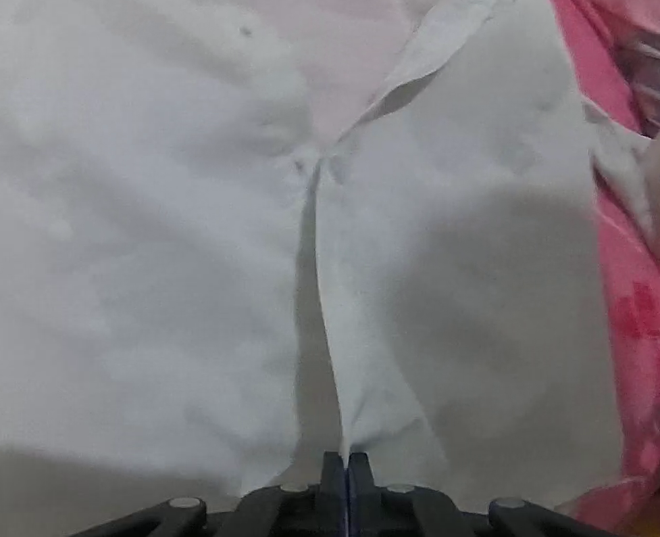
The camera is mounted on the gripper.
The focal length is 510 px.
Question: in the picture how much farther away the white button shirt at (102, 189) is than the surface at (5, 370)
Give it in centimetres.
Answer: 3 cm

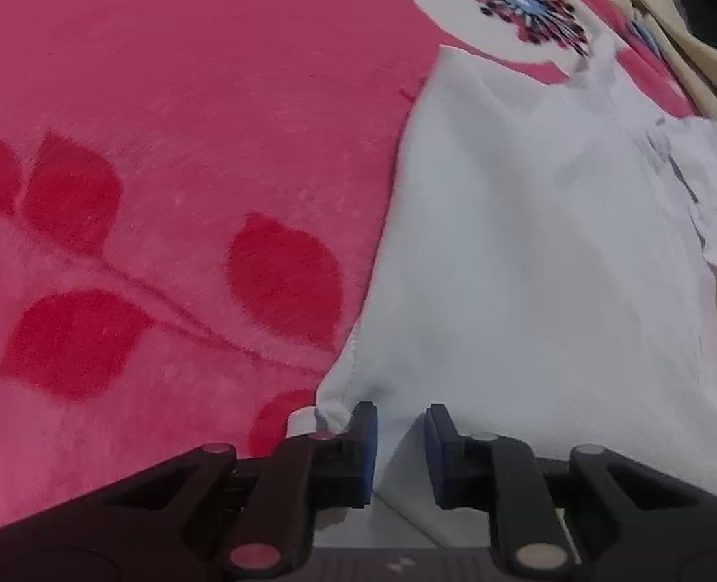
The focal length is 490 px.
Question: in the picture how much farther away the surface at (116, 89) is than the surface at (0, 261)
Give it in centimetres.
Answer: 5 cm

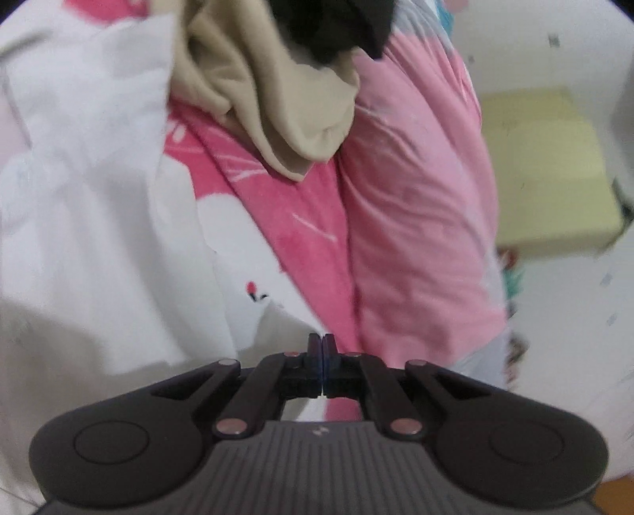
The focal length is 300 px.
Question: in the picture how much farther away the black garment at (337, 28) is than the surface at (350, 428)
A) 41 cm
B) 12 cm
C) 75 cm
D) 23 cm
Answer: B)

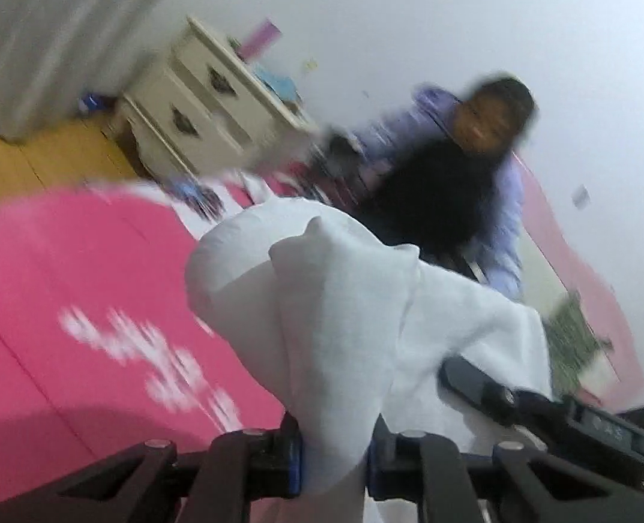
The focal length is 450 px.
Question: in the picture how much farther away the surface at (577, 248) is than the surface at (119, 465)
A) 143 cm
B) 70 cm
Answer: A)

